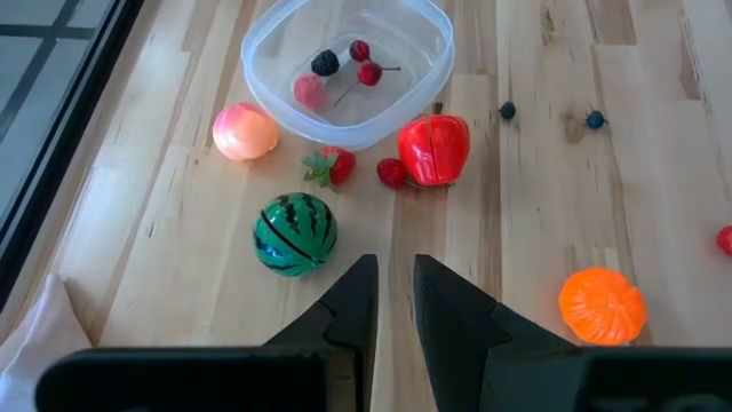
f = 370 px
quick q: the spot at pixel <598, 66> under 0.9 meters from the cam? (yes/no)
yes
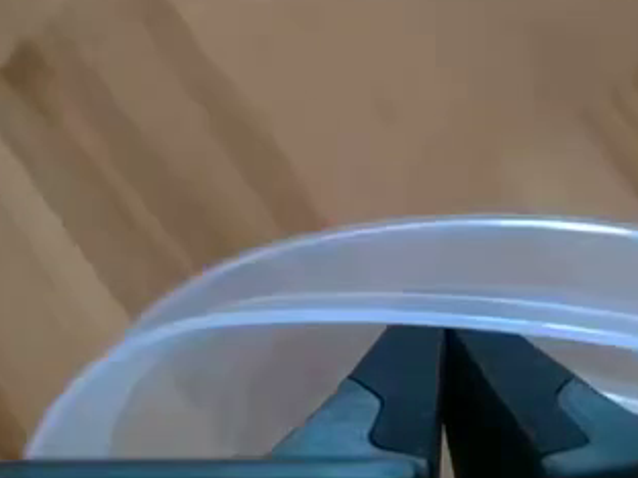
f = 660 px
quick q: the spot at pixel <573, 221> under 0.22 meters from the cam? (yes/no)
yes
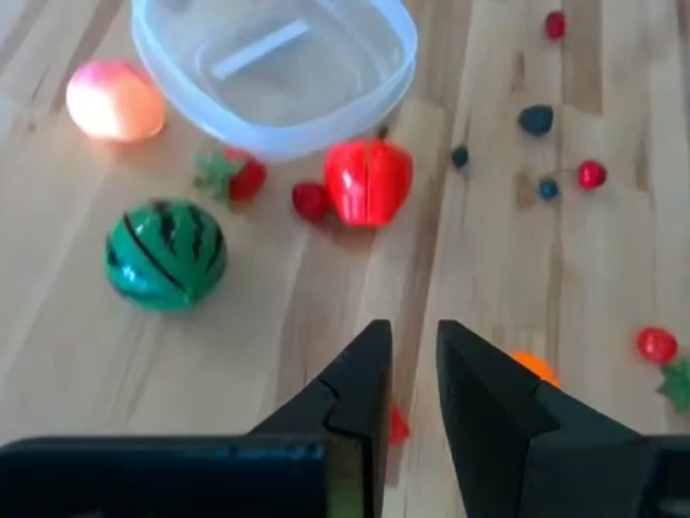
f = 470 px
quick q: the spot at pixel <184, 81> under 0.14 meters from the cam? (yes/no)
no
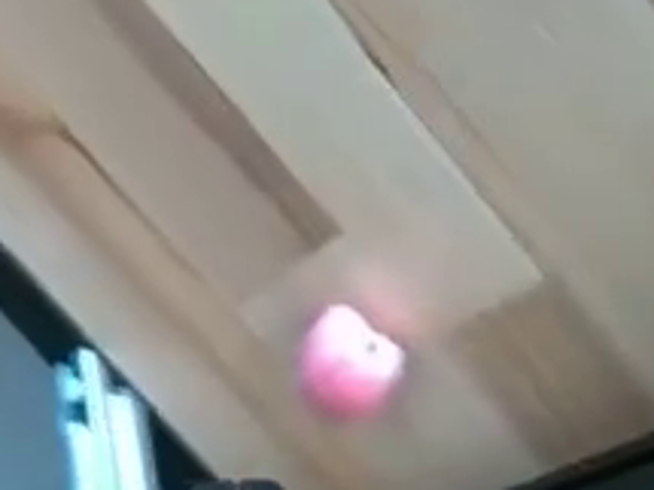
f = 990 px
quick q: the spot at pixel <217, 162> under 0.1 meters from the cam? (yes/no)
no
